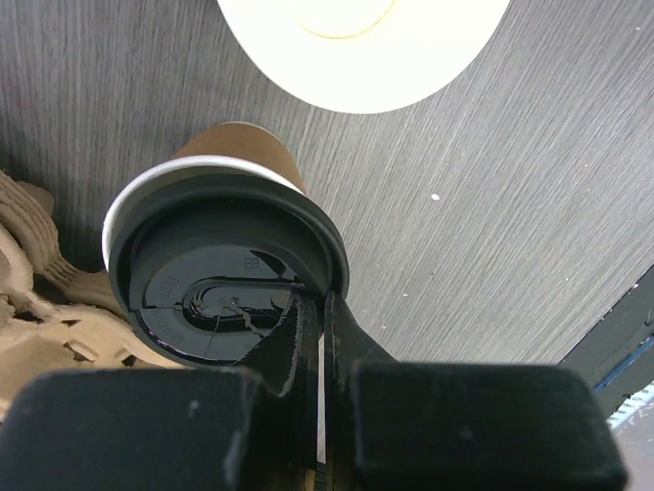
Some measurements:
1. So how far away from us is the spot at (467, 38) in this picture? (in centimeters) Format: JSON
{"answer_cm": 12.3}
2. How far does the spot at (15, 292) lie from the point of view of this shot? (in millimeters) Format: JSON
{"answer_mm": 190}
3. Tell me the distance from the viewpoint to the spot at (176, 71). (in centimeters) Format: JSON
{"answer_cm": 20.3}
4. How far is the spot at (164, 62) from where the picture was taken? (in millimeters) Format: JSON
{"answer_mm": 200}
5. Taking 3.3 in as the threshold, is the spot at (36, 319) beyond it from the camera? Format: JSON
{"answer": true}
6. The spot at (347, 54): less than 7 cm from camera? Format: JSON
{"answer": false}
